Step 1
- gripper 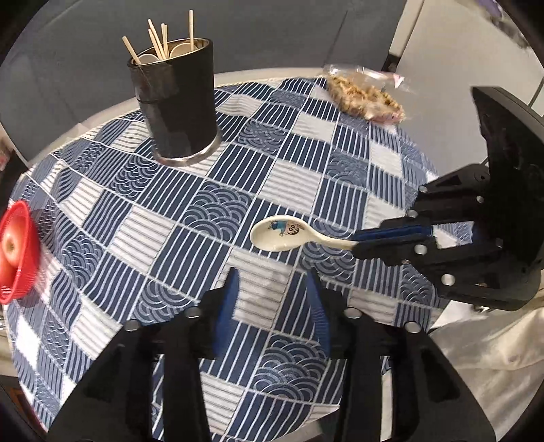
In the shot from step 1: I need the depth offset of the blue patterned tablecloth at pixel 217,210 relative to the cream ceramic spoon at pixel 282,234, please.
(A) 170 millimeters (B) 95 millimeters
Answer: (B)
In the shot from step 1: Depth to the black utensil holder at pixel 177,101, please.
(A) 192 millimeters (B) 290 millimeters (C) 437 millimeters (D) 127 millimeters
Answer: (A)
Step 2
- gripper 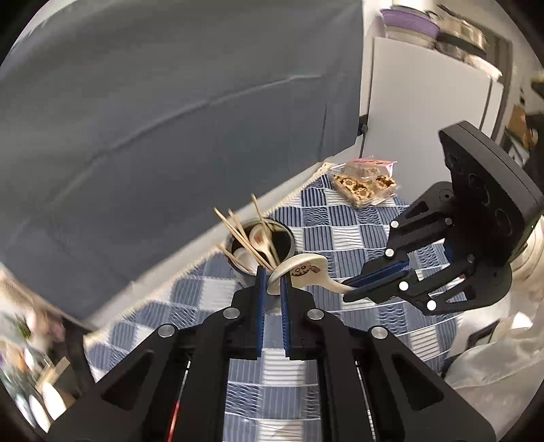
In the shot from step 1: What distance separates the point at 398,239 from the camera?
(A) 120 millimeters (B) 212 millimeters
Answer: (A)
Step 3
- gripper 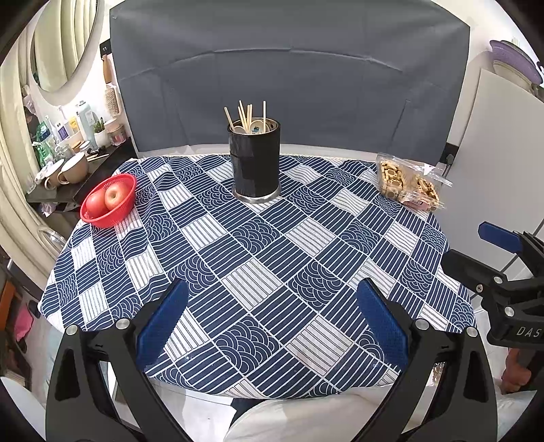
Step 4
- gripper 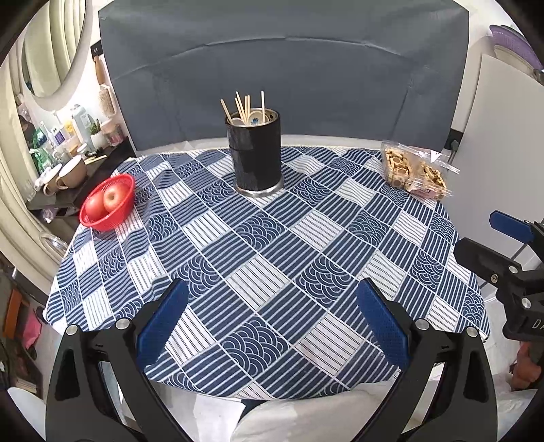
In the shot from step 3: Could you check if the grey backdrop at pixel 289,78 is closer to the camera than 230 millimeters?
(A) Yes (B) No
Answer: (B)
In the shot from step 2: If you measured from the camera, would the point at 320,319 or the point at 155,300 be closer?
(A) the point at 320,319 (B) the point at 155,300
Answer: (A)
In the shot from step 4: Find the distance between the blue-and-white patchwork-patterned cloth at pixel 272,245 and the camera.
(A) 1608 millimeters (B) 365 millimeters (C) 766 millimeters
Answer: (B)
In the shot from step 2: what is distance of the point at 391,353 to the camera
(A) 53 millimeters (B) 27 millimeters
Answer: (A)
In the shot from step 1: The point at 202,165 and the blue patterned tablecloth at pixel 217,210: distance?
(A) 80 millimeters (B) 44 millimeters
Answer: (A)
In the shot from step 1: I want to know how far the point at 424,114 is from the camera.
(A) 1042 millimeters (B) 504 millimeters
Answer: (B)
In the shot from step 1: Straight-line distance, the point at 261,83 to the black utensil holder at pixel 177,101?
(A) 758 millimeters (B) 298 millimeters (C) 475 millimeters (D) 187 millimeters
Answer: (B)
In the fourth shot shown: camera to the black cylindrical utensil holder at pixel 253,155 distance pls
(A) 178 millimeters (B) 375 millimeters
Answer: (B)
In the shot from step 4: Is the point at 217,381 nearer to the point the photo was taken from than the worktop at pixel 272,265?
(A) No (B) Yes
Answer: (B)
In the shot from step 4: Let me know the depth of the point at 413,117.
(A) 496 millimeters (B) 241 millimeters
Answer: (A)
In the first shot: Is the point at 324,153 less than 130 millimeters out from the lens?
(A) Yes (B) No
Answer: (B)
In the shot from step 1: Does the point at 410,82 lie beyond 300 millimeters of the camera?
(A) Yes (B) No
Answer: (A)
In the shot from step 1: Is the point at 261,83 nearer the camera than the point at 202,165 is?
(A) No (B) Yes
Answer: (A)
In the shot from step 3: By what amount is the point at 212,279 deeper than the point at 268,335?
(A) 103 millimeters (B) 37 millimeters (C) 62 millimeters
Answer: (C)
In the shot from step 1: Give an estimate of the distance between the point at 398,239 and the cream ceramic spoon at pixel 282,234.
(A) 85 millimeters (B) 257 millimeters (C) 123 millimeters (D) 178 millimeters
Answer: (A)
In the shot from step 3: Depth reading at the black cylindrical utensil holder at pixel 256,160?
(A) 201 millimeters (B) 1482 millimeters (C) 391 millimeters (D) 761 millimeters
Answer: (C)
